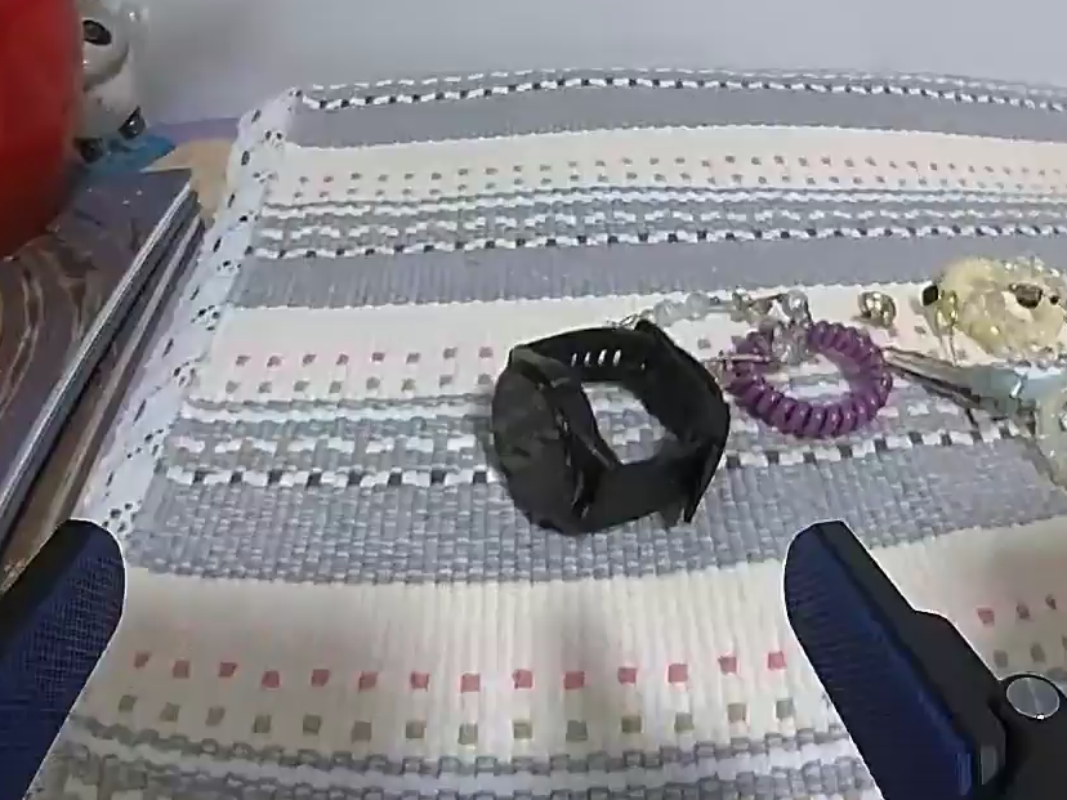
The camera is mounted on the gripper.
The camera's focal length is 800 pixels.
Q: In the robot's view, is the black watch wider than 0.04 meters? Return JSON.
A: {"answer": true}
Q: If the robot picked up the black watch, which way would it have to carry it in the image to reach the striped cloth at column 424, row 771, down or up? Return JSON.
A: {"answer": "down"}
